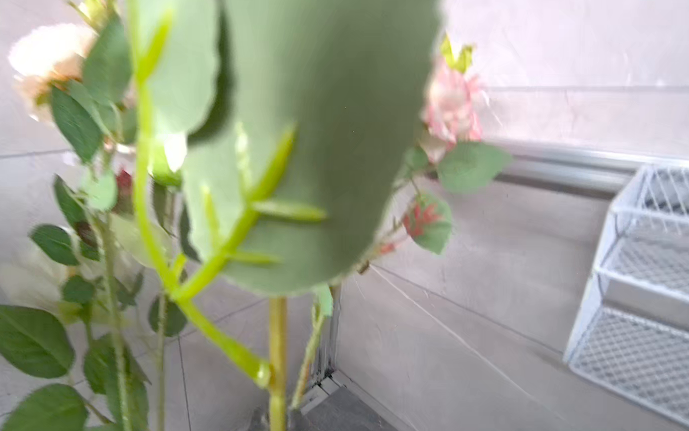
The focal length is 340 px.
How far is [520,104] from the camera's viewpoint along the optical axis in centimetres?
39.5

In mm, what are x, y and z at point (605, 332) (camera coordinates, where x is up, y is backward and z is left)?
(-96, -337, -221)

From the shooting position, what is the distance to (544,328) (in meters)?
0.417

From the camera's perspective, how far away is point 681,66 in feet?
1.052

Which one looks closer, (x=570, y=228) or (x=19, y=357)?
(x=19, y=357)

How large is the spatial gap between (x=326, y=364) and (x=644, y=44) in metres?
0.587

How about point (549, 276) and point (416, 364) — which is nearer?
point (549, 276)

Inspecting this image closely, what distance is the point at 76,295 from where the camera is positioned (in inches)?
7.59

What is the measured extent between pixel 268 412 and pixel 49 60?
23.3 centimetres

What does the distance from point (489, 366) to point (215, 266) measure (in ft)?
1.583

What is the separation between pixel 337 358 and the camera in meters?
0.665

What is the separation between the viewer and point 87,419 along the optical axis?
0.593ft

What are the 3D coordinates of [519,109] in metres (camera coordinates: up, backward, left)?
(0.101, -0.395, -0.175)

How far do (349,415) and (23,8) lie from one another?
63.3cm

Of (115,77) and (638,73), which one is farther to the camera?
(638,73)

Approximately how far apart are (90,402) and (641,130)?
1.570ft

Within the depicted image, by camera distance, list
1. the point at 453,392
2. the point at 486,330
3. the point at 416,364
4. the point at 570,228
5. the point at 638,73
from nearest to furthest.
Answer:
the point at 638,73, the point at 570,228, the point at 486,330, the point at 453,392, the point at 416,364

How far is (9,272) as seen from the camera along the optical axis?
0.182 meters

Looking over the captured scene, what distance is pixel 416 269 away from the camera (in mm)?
514

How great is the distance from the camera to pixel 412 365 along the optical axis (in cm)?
54.8

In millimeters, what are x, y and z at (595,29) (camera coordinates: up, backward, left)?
(150, -348, -212)

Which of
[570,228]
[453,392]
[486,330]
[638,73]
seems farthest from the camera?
[453,392]

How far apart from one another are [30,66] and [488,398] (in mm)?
570
